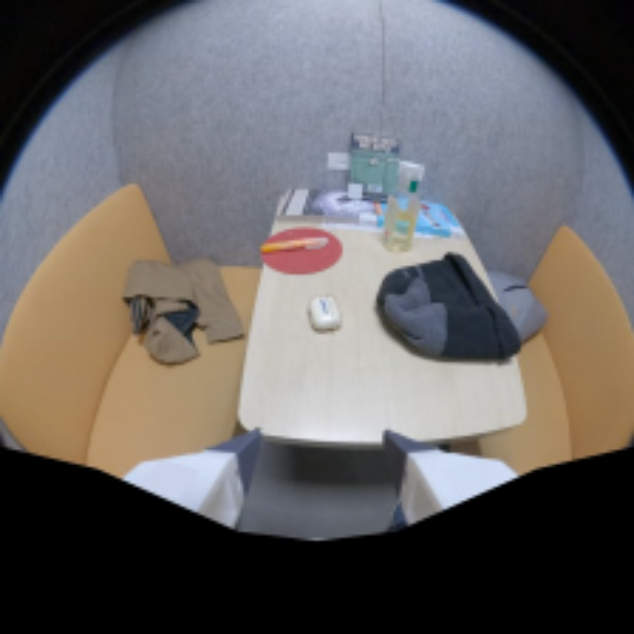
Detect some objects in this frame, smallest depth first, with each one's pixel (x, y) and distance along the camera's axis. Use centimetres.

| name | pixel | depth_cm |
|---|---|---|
| white earbud case | [324, 312] | 37.0 |
| clear plastic bottle | [400, 213] | 45.0 |
| red round mat | [295, 261] | 48.6 |
| green box | [375, 159] | 57.2 |
| magazine | [434, 219] | 60.0 |

